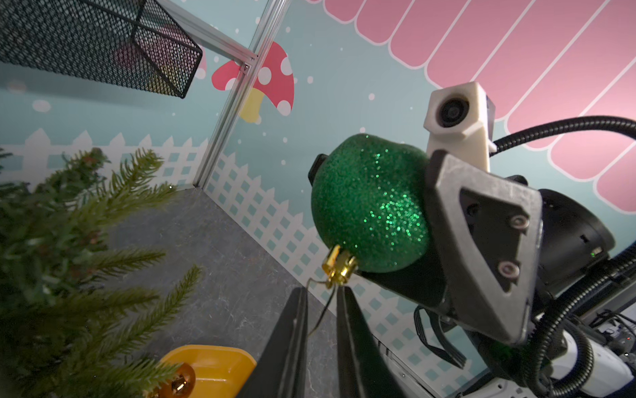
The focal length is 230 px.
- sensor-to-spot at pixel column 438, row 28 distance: 504mm
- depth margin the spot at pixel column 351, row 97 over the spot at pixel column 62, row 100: 205mm
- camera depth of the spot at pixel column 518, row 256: 95mm
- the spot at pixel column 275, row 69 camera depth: 658mm
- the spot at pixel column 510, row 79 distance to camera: 475mm
